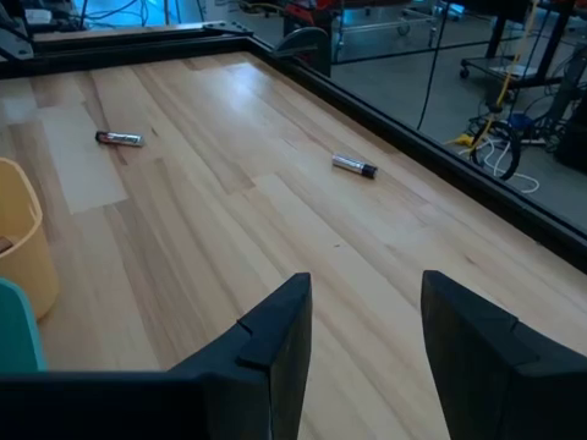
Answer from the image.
**How distant is the black-and-copper battery seen at (346, 163) from the gripper fingertips? [cm] Answer in JSON.**
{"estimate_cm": 27.0}

